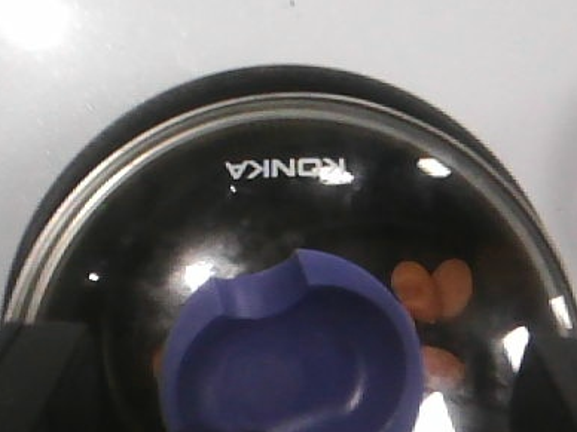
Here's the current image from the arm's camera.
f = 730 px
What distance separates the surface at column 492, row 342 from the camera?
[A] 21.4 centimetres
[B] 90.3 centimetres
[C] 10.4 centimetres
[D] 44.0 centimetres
[A] 21.4 centimetres
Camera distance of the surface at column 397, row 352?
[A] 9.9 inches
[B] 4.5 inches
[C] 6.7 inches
[C] 6.7 inches
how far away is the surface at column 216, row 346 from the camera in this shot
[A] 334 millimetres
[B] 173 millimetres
[B] 173 millimetres
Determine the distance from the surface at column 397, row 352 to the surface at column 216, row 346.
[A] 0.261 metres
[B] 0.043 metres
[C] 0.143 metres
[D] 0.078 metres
[B] 0.043 metres
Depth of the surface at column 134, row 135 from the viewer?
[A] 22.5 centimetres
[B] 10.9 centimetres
[A] 22.5 centimetres
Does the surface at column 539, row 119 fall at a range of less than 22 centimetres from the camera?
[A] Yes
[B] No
[B] No
